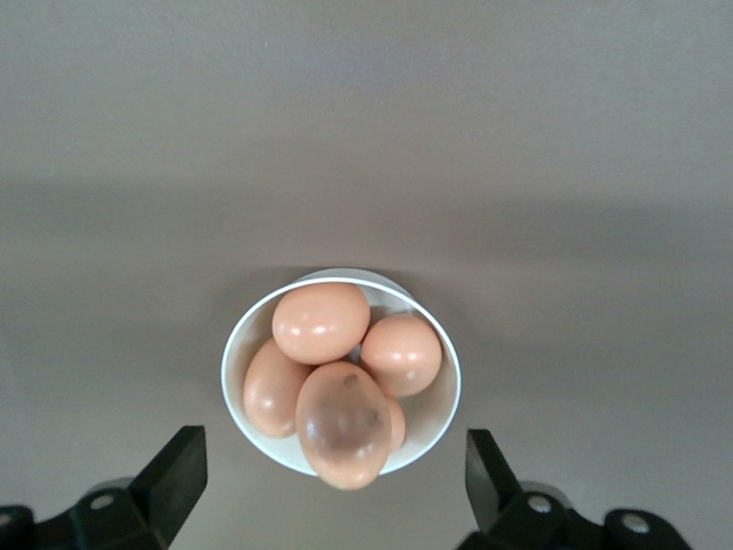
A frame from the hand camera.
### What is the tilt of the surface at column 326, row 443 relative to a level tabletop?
34 deg

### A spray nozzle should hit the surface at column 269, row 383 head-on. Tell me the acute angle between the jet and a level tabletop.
56 deg

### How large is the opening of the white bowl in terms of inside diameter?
11.2 centimetres

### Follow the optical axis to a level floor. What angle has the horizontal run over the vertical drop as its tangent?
21 deg

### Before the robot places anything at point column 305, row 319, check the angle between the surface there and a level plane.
30 deg

